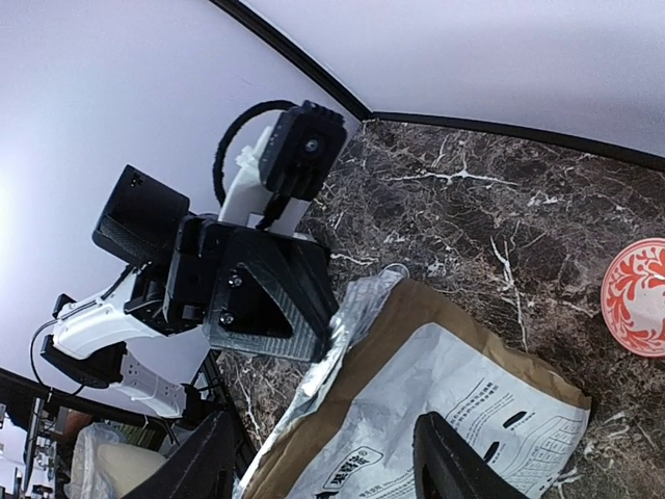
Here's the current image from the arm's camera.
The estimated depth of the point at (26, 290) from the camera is 59.4cm.
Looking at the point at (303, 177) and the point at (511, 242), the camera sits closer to the point at (303, 177).
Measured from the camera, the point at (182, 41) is 61.2cm away.
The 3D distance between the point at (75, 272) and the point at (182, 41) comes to 54.3cm.
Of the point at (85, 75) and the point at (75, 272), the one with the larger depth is the point at (75, 272).
